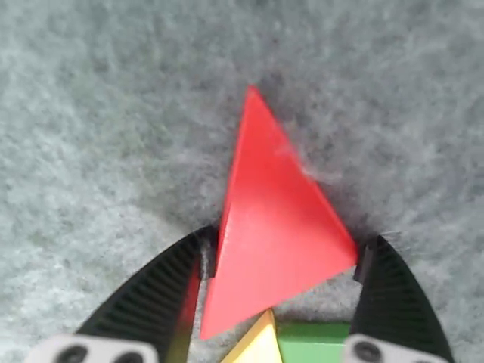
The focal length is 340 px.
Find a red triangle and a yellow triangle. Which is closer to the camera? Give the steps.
Red triangle: pixel (284, 242), depth ≈ 10.7 cm
Yellow triangle: pixel (258, 347), depth ≈ 13.1 cm
Depths: 10.7 < 13.1
Closer to the camera: red triangle
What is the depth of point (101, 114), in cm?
9.9
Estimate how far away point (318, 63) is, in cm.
8.8
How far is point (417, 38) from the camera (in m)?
0.08
